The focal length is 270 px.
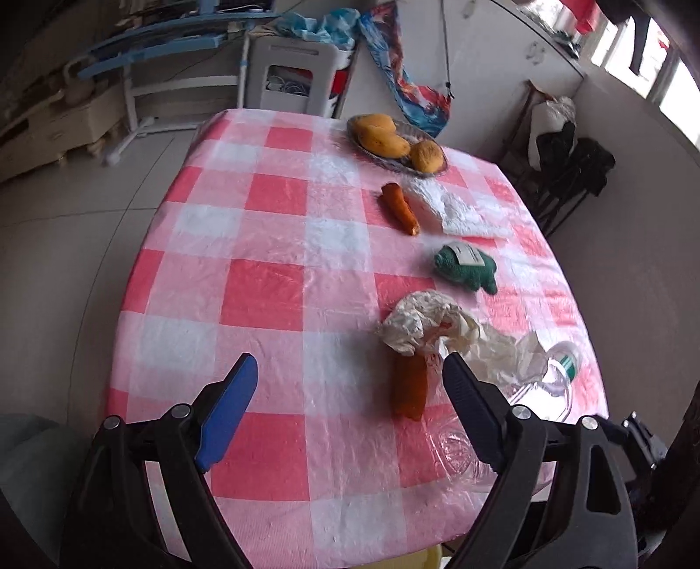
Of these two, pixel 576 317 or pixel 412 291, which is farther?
pixel 576 317

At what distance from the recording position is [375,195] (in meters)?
0.275

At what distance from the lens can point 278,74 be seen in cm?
82.8

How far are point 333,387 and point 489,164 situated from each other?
486 millimetres

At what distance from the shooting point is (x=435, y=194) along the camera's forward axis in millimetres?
299

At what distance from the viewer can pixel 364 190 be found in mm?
275

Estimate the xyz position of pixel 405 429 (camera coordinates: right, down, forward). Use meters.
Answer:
(0.037, 0.094, 0.155)

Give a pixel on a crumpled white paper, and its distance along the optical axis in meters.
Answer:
[428,324], 0.170 meters

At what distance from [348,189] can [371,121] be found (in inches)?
5.16

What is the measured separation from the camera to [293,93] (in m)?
0.881

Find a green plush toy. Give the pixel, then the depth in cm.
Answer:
(463, 267), 21.8 cm

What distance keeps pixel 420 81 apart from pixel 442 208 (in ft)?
3.305

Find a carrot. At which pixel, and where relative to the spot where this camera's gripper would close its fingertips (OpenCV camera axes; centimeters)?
[409,385], offset (3.9, 3.0, 3.0)

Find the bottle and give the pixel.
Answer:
(542, 385)

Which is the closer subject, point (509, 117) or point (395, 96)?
point (395, 96)

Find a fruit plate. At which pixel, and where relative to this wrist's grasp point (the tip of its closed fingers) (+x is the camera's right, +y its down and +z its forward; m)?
(393,140), offset (0.058, -0.215, 0.171)

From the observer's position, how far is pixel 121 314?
0.139 metres

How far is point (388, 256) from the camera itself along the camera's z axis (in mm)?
233

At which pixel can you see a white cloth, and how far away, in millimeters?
[450,206], 291 millimeters

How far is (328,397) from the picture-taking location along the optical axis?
15.6 cm

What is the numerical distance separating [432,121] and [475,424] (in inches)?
50.13

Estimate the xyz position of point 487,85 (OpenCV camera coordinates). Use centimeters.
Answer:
(66.1, -94.6, 88.6)

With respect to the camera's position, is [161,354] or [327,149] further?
[327,149]
